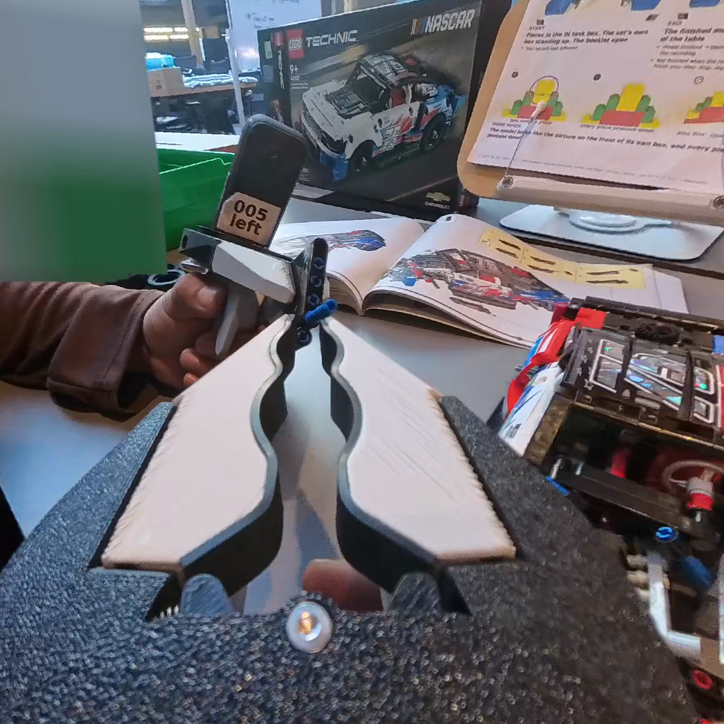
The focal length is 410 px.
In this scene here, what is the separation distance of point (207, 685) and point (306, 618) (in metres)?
0.013

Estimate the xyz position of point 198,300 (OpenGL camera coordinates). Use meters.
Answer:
(-0.093, 0.034, -0.219)

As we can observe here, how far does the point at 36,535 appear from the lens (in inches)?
2.36

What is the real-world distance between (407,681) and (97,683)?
35mm

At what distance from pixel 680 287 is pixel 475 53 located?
37.0cm

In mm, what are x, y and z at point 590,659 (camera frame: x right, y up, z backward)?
(28, -38, -56)

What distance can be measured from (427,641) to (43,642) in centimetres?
4.9

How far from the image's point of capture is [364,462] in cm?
8.1

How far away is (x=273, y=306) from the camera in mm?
240

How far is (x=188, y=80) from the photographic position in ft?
9.863

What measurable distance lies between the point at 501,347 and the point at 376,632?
13.13 inches

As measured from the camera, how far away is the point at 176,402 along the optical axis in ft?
0.297

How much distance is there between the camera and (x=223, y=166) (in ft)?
1.894

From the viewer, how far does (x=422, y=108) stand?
61.7 cm

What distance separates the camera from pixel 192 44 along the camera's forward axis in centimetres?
443.0

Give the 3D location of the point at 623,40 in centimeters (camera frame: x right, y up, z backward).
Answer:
(26.3, 33.3, -46.7)

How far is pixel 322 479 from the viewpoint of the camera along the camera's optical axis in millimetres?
245

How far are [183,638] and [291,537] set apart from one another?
0.582 feet
